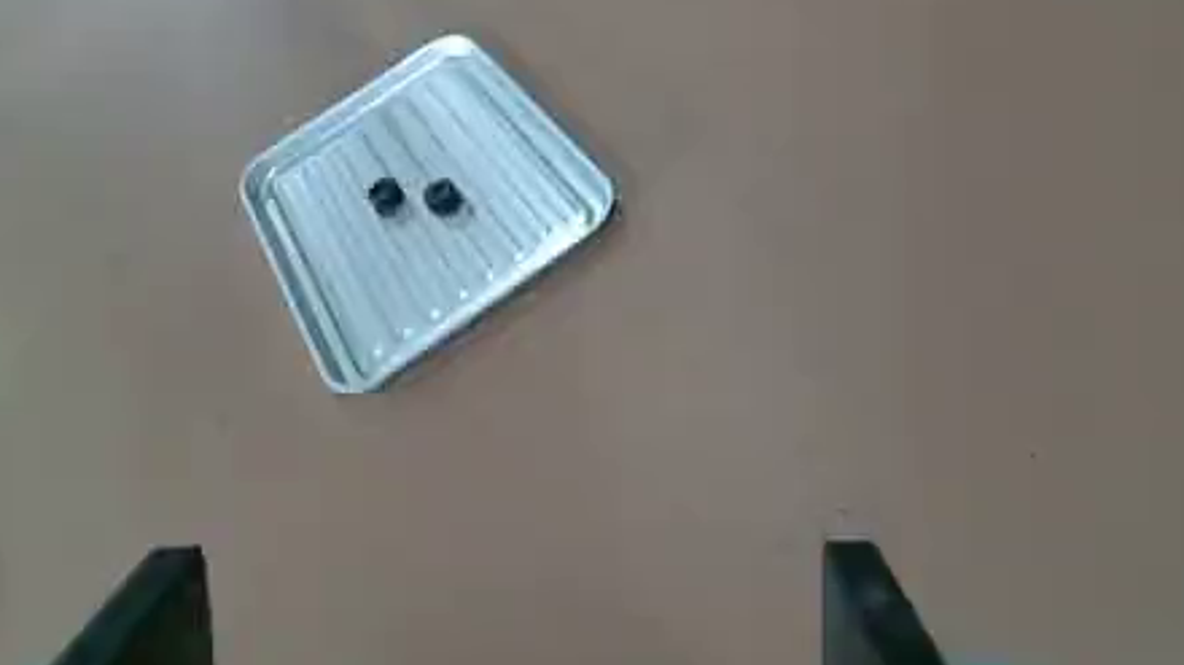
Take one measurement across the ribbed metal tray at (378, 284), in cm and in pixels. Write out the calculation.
Real size ≈ 20.1 cm
Edges: (285, 296), (543, 111)
Size in pixels = √((543 − 285)² + (296 − 111)²) = 317 px
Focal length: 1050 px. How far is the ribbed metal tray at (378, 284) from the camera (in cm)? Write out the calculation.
Distance = focal length × real size ÷ size in pixels = 1050 × 20.1 ÷ 317 = 66.6 cm
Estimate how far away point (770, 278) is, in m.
0.541
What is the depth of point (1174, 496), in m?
0.402
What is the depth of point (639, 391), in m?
0.523
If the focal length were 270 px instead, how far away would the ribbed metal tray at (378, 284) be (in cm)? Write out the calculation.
Distance = focal length × real size ÷ size in pixels = 270 × 20.1 ÷ 317 = 17.1 cm
